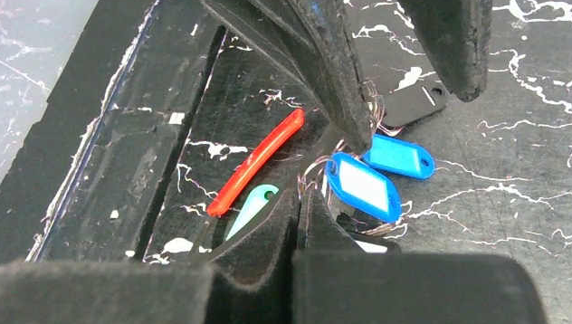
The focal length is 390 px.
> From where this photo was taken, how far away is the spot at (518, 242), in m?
Its depth is about 0.192 m.
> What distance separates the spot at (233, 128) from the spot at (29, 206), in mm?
About 147 mm, straight-line.
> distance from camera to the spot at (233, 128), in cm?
Maybe 26.3 cm.
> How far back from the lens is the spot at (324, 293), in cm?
It's 3.2 cm away.
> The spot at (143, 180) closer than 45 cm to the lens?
yes
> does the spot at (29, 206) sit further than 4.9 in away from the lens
yes
